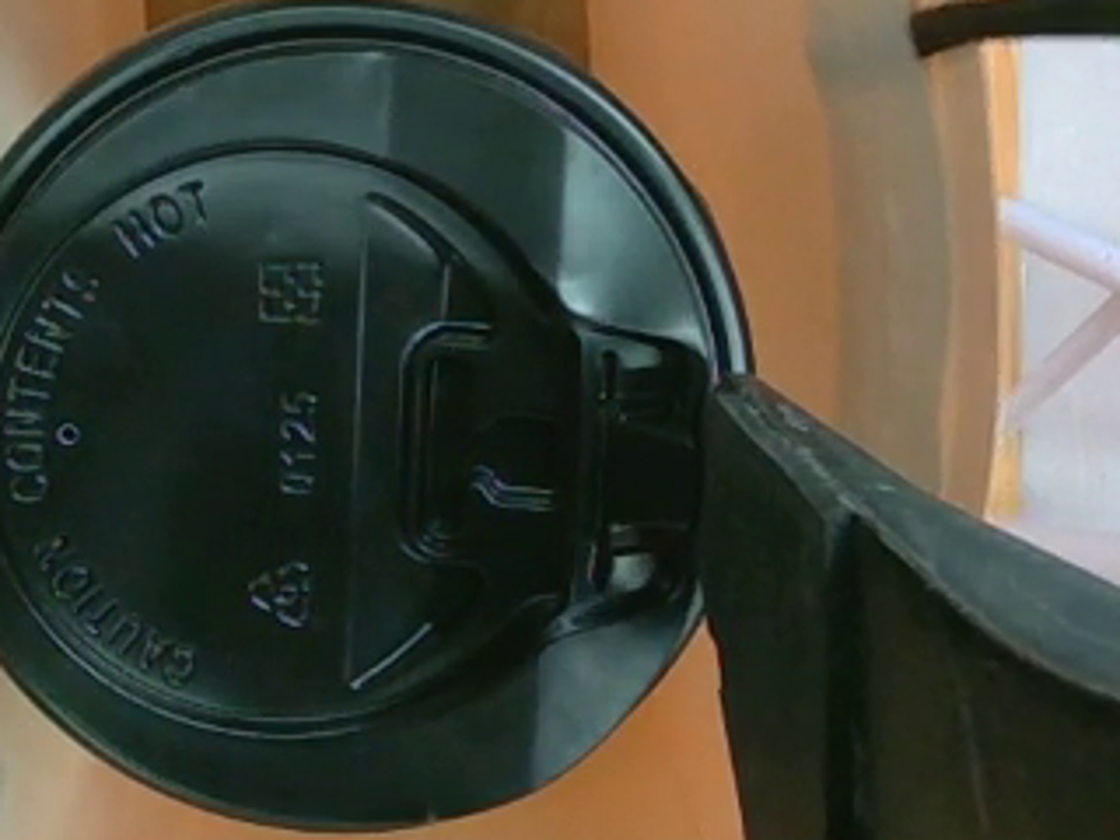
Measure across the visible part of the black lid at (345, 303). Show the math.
Physical size: about 8.2 cm
Edge pixels: (242, 812), (406, 6)
Apparent size = sqrt((406 - 242)^2 + (812 - 6)^2) = 823 px
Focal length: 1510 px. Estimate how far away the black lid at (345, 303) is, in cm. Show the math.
Distance from the camera = focal length * physical size / apparent size = 1510 * 8.2 / 823 = 15.0 cm
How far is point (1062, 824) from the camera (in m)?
0.07
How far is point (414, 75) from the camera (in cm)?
15.0
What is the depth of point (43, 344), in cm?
14.8
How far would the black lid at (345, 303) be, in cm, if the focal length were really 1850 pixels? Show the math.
Distance from the camera = focal length * physical size / apparent size = 1850 * 8.2 / 823 = 18.4 cm
